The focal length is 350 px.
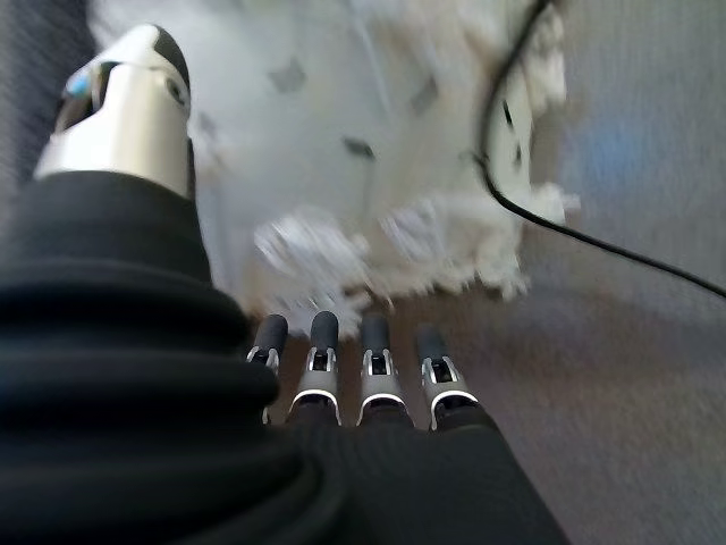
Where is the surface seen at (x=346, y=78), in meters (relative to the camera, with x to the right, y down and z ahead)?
(0.005, -0.088, 0.178)

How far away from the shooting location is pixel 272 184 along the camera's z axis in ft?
0.565

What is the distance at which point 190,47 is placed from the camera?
0.165 meters

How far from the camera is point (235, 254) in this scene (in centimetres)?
17.7

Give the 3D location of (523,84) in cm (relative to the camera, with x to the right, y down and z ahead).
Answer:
(13.8, -12.6, 26.6)

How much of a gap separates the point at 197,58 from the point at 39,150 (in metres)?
0.128

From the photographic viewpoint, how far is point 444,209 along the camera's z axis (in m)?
0.233

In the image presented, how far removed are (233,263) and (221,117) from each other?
6.9 centimetres

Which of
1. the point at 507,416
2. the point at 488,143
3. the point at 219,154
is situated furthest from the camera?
the point at 507,416

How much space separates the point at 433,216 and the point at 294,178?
10.0 cm

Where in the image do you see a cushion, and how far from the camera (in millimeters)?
(374,136), 191 millimeters

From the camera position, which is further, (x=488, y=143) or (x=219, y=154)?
(x=488, y=143)

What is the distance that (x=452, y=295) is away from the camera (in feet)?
1.392

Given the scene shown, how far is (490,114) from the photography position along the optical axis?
0.790 ft

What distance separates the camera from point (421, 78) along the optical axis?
0.647 ft

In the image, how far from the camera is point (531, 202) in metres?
0.303

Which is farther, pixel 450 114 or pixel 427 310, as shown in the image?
pixel 427 310

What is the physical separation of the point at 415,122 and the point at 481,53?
0.068m
